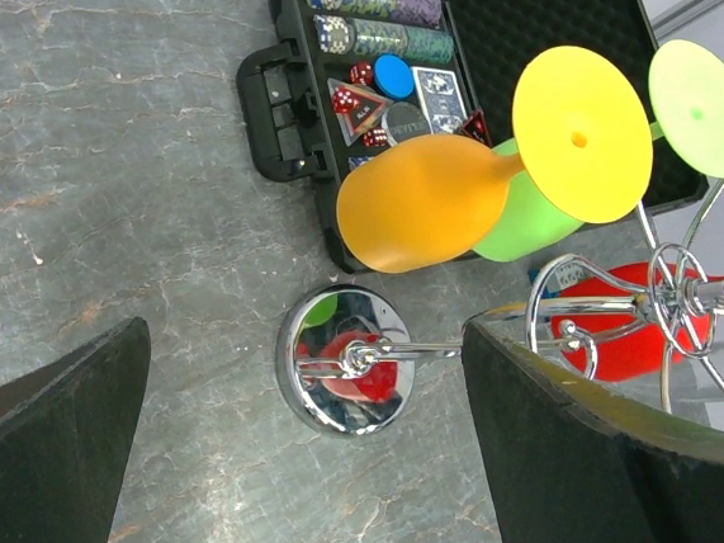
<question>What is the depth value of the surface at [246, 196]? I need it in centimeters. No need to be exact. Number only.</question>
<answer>52</answer>
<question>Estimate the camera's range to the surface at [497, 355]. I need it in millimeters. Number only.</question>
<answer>125</answer>
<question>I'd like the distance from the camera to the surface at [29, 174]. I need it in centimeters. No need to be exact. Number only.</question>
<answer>42</answer>
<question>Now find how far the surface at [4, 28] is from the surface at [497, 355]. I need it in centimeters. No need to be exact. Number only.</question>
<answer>50</answer>
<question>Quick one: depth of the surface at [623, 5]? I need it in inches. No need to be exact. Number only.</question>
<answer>26</answer>
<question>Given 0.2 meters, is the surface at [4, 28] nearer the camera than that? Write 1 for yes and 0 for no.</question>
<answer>0</answer>
